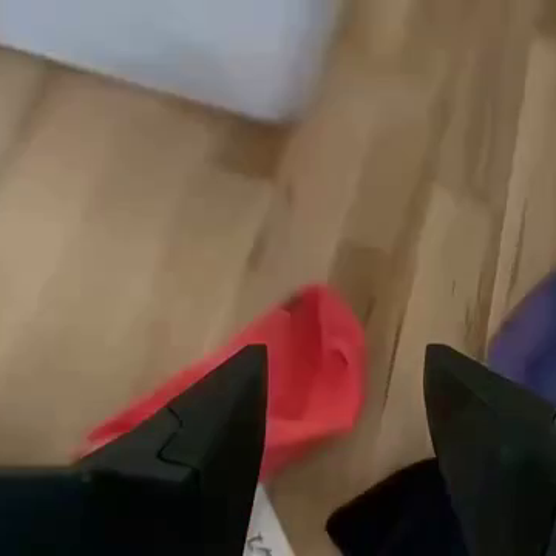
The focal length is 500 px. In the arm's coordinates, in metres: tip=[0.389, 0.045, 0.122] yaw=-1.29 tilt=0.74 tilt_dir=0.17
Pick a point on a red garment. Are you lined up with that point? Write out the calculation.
Red garment: at (289, 371)
Spot straight below the gripper: (305, 426)
Gap right in the picture ≈ -0.006 m
Gap up in the picture ≈ 0.025 m
Picture right, in the arm's axes = (cos(yaw), sin(yaw)) = (cos(-1.29), sin(-1.29)) = (0.277, -0.961)
Picture up, in the arm's axes = (-sin(yaw), cos(yaw)) = (0.961, 0.277)
Move = gap right × picture right + gap up × picture up = -0.006 × (0.277, -0.961) + 0.025 × (0.961, 0.277) = (0.022, 0.013) m
New position = tip + move = (0.389, 0.045) + (0.022, 0.013) = (0.411, 0.058) m
Distance to move = √(0.022² + 0.013²) = 0.026 m
Lined up (within 0.02 m)? 0.026 ≥ 0.02, so no
